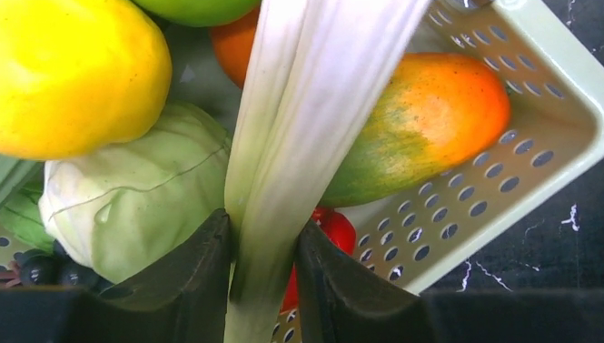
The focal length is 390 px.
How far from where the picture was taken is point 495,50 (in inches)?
6.29

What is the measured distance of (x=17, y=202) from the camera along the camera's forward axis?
0.22 meters

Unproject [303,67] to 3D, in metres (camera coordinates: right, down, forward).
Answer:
(0.000, -0.025, 0.097)

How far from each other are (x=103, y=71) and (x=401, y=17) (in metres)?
0.09

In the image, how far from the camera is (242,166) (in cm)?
12.1

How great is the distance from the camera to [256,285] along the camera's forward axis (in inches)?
5.00

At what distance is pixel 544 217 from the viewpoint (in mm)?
236

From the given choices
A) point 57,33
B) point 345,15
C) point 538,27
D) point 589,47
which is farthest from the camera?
point 589,47

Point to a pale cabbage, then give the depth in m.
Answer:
(134, 196), 0.153 m

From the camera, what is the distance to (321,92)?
96 mm

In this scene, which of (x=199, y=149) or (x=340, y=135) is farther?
(x=199, y=149)

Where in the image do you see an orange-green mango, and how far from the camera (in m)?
[426, 123], 0.168 m

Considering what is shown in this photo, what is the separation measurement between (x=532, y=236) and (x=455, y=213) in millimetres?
98

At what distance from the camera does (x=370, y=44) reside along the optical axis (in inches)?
3.58

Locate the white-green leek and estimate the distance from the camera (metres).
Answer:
[326, 68], 0.094 metres

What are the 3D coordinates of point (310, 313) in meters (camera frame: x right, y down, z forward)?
(0.002, 0.037, 0.102)

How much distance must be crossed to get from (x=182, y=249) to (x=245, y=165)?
0.03 meters

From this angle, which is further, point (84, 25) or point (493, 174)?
point (493, 174)

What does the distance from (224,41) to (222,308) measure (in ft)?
0.38

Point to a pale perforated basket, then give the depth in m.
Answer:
[568,123], 0.153 m

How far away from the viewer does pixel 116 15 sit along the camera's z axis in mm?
119
